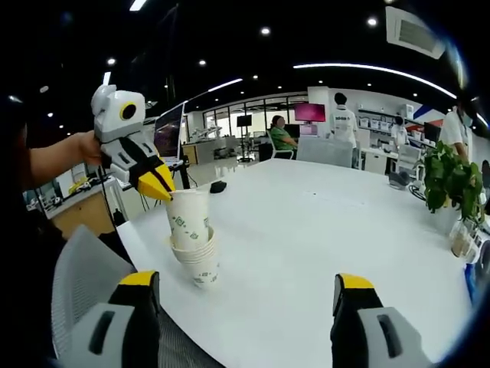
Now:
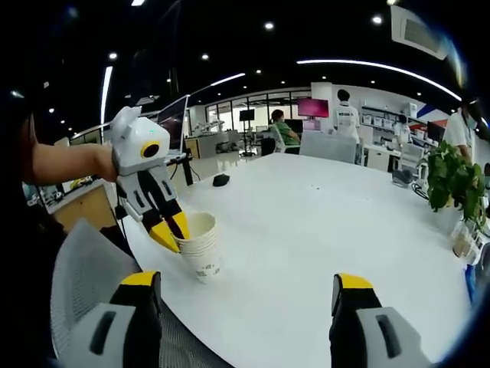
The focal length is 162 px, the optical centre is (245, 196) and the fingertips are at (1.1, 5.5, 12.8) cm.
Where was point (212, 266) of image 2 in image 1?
[209, 274]
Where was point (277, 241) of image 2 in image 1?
[274, 247]
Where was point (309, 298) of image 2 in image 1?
[307, 302]
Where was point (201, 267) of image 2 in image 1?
[198, 274]
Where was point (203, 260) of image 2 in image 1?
[200, 267]
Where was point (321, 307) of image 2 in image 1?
[319, 310]
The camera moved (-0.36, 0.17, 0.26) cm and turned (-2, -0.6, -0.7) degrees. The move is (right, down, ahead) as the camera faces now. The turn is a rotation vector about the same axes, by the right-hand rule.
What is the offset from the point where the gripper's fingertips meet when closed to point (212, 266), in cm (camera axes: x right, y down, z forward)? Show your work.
Match in image 1: (209, 274)
Lens distortion: small
Corrected for the turn = (209, 274) rotated by (2, 0.6, 0.7) degrees = (210, 267)
Shift in x = 210 - 212 = -2 px, too small to triangulate
Depth ~ 23.4 cm
Right of the camera ~ -5.2 cm
Down from the camera ~ 11.1 cm
From the fingertips = (right, down, depth) - fingertips = (-5.2, 11.1, 23.4) - (1.1, 5.5, 12.8) = (-6.3, 5.6, 10.6) cm
Between the fingers? no
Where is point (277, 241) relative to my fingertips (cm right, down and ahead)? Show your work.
Match in image 1: (274, 247)
Lens distortion: small
Corrected for the turn = (274, 247) rotated by (2, 0.6, 0.7) degrees = (275, 241)
Shift in x = 275 - 277 = -2 px, too small to triangulate
Depth ~ 34.3 cm
Right of the camera ~ 7.1 cm
Down from the camera ~ 10.1 cm
From the fingertips = (right, down, depth) - fingertips = (7.1, 10.1, 34.3) - (1.1, 5.5, 12.8) = (6.0, 4.6, 21.5) cm
Between the fingers? no
